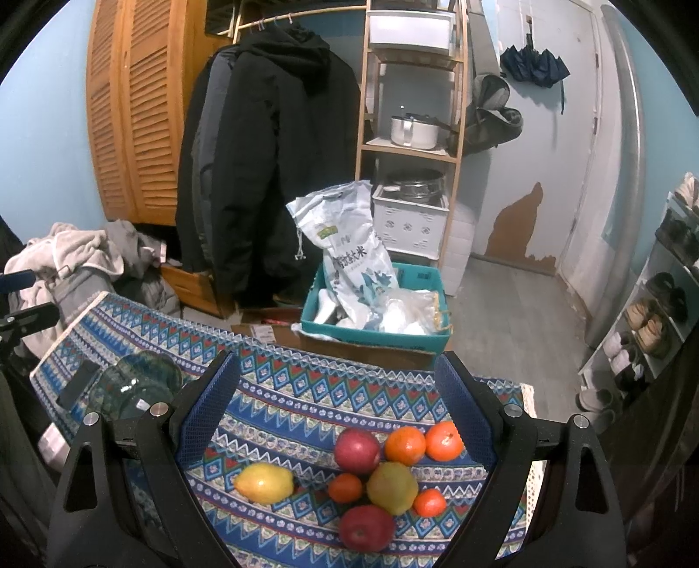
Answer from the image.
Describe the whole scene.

A gripper reaches over a table covered with a blue patterned cloth, where several pieces of fruit are laid out. Behind the table are a bin holding bags, hanging coats, a wooden cabinet and a tall rack with kitchenware. A door is at the back right, with shoes on a rack along the right side.

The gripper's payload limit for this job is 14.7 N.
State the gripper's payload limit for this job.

The gripper's payload limit for this job is 14.7 N.

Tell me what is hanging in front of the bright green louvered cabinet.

Dark coats, but the cabinet is orange-brown wood, not green.

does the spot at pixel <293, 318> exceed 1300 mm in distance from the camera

no

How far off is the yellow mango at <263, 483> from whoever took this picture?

~268 mm

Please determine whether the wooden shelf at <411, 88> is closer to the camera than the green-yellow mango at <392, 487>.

no

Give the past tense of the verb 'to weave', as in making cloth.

Wove

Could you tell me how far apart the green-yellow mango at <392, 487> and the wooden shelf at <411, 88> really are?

~1118 mm

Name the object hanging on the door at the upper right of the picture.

A dark folded umbrella

